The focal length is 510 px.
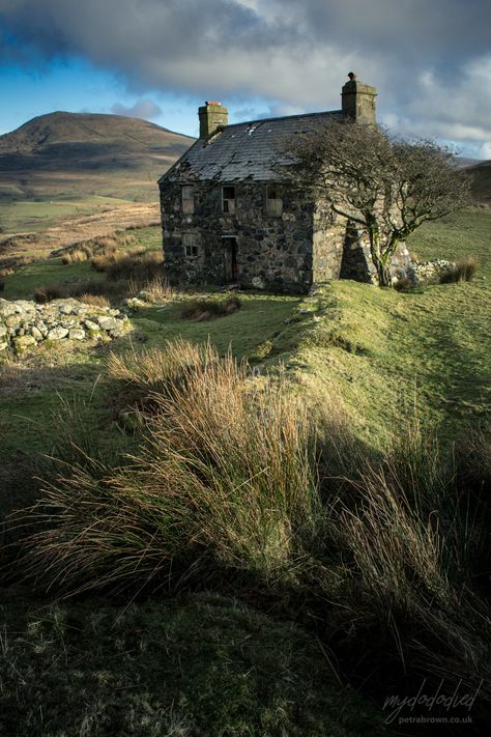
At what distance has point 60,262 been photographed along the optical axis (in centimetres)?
2419

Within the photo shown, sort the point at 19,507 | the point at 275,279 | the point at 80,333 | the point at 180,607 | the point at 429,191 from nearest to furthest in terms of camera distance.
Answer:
1. the point at 180,607
2. the point at 19,507
3. the point at 80,333
4. the point at 429,191
5. the point at 275,279

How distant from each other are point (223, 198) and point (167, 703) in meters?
16.5

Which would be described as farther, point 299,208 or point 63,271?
point 63,271

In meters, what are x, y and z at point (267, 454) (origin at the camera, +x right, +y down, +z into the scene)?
(0.14, 0.54, 3.21)

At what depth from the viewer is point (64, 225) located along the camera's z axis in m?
50.8

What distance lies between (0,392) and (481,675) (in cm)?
667

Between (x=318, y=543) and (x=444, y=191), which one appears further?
(x=444, y=191)

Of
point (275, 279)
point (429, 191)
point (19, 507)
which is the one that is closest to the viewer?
point (19, 507)

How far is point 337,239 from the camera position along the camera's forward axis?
52.2 ft

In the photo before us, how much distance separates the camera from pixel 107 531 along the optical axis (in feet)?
10.1

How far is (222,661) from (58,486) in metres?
1.96

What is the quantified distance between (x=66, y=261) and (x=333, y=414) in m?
21.9

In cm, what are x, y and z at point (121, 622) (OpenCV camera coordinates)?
(-60, 124, 251)

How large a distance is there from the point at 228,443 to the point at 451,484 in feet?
5.22

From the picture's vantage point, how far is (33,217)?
69.5 m

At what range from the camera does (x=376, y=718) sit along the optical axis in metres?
2.05

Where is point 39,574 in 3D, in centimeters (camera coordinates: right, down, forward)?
(-122, 122, 304)

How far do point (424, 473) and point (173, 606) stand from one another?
1.89m

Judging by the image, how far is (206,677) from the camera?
7.06ft

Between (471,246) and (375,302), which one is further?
(471,246)

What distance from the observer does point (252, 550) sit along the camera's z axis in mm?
2859

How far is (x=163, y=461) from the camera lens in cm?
317
